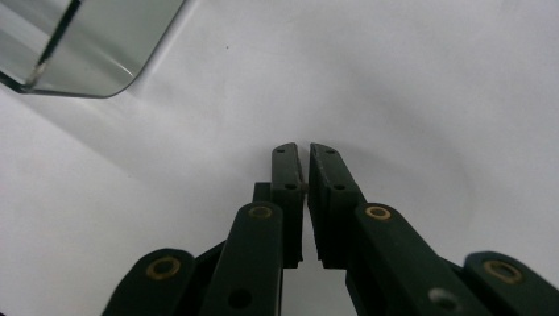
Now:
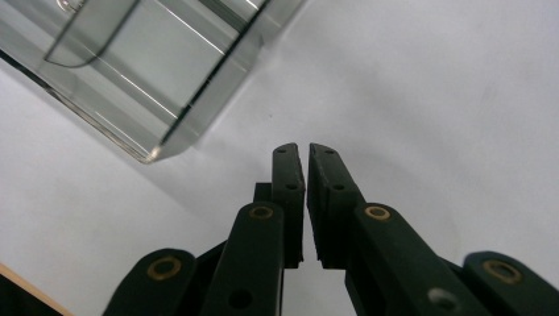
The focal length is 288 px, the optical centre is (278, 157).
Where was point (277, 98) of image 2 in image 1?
[234, 23]
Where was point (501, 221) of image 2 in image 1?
[523, 170]
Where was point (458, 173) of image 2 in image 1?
[468, 111]
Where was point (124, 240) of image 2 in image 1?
[56, 217]
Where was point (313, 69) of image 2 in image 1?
out of view
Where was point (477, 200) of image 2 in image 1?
[494, 145]
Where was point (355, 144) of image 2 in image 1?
[337, 79]
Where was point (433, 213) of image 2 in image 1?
[438, 164]
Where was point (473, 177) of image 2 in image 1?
[488, 115]
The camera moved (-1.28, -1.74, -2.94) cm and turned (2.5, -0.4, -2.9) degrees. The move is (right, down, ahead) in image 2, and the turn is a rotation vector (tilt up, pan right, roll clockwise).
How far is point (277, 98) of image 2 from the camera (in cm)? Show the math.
Match in image 1: (234, 23)
Lens distortion: small
With the camera's turn undone = (234, 23) rotated by (-2.5, 0.4, 2.9) degrees = (243, 36)
Parallax in y = 36 - 98 = -62 px
Pixels from centre = 36 - 157 = -121 px
Depth = (focal length * move down - pixels from centre * move ahead) / parallax = (288 * (-1.74) - (-121) * (-2.94)) / (-62) = (-501.12 - 355.74) / (-62) = -856.86 / (-62) = 13.8 cm
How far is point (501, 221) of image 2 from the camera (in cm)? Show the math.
Match in image 1: (523, 170)
Lens distortion: small
With the camera's turn undone = (523, 170) rotated by (-2.5, 0.4, 2.9) degrees = (526, 195)
Parallax in y = 195 - 221 = -26 px
Pixels from centre = 195 - 157 = 38 px
Depth = (focal length * move down - pixels from centre * move ahead) / parallax = (288 * (-1.74) - 38 * (-2.94)) / (-26) = (-501.12 - (-111.72)) / (-26) = -389.4 / (-26) = 15.0 cm
